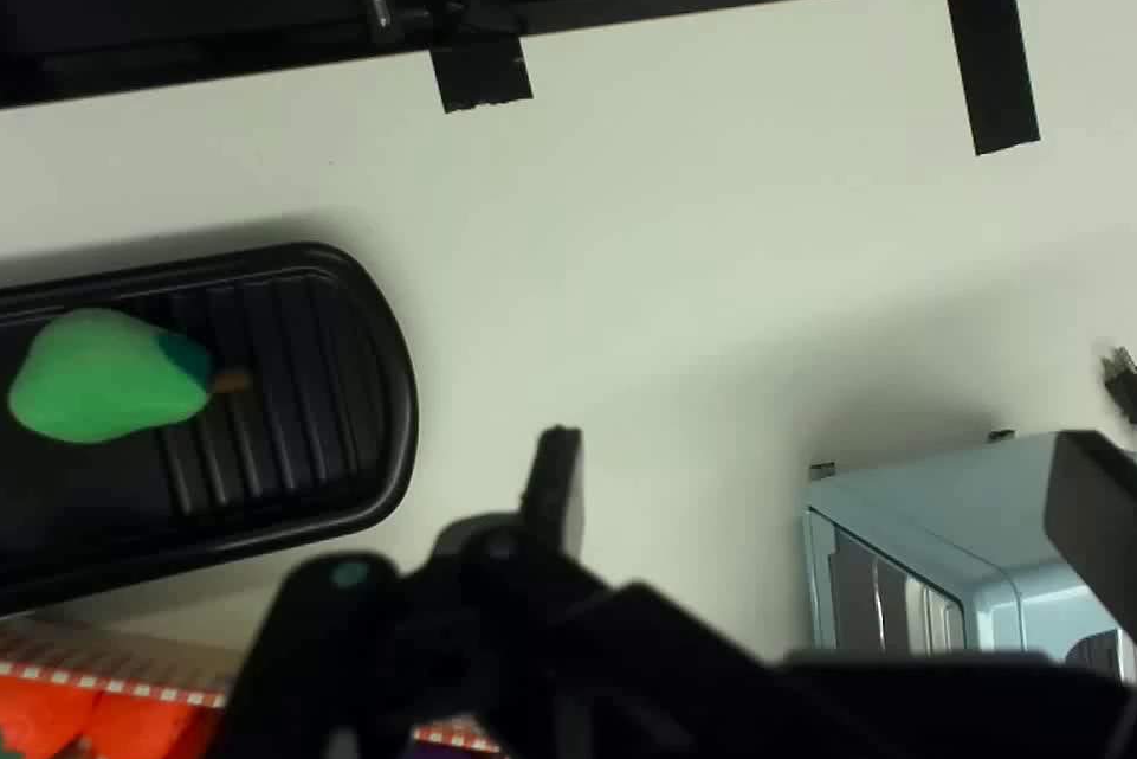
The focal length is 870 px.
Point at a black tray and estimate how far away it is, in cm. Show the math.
Location: (39, 521)
Edge pixels: (116, 272), (164, 574)
Size in pixels = sqrt((164 - 116)^2 + (574 - 272)^2) = 306 px
Physical size: about 15.2 cm
Distance from the camera = focal length * physical size / size in pixels = 870 * 15.2 / 306 = 43.2 cm
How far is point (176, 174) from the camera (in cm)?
44.0
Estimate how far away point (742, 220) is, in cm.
52.3
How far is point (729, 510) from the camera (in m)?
0.541
